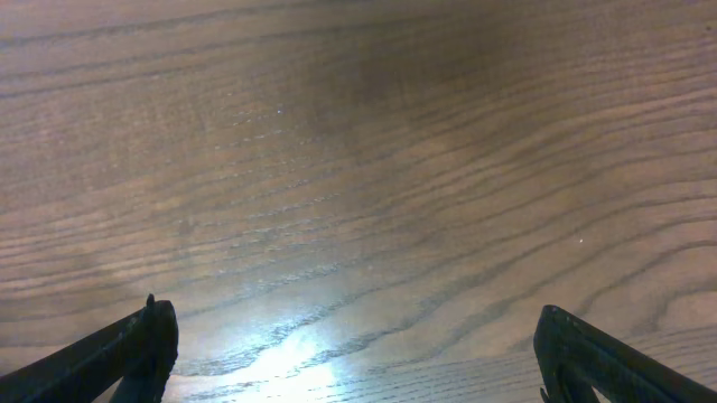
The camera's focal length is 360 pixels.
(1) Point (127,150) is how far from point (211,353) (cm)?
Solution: 13.0 centimeters
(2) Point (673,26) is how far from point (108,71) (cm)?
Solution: 31.7 centimeters
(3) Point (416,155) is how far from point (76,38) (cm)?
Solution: 21.1 centimeters
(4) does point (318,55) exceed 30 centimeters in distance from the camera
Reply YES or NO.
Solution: NO
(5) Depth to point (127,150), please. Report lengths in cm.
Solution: 21.3 centimeters
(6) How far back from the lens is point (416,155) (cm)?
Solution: 20.3 centimeters
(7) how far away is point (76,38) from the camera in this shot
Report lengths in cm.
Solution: 21.3 centimeters
